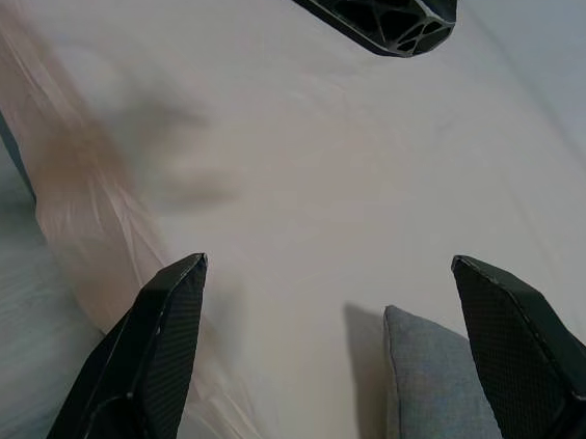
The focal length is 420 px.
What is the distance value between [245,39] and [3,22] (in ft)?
0.78

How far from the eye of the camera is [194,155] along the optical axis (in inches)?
14.36

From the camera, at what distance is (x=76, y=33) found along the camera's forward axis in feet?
1.29

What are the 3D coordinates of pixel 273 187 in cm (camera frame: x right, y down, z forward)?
(-1.8, -2.9, 37.8)

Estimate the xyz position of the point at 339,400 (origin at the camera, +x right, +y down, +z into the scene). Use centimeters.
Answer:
(3.4, 13.5, 31.6)

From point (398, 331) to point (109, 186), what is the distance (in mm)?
250

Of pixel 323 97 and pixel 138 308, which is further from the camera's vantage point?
pixel 323 97

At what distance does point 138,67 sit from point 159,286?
0.36m

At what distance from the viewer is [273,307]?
0.33 meters

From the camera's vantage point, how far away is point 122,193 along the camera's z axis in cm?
33.2

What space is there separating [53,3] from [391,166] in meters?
0.38

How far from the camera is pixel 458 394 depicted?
0.27 metres

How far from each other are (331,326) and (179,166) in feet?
0.60

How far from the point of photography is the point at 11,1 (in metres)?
0.40

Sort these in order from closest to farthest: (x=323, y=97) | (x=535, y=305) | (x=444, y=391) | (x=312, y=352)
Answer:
(x=535, y=305) → (x=444, y=391) → (x=312, y=352) → (x=323, y=97)

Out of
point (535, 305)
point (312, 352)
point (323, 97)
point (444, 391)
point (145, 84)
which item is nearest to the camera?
point (535, 305)

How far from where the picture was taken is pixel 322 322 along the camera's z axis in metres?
0.34

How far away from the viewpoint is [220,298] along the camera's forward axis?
0.31 metres

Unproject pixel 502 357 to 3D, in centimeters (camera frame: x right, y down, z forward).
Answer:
(4.3, 2.8, 8.6)

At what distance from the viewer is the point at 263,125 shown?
1.364 feet

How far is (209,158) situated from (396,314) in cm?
20.4

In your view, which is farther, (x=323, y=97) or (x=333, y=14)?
(x=323, y=97)

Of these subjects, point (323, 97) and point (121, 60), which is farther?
point (323, 97)
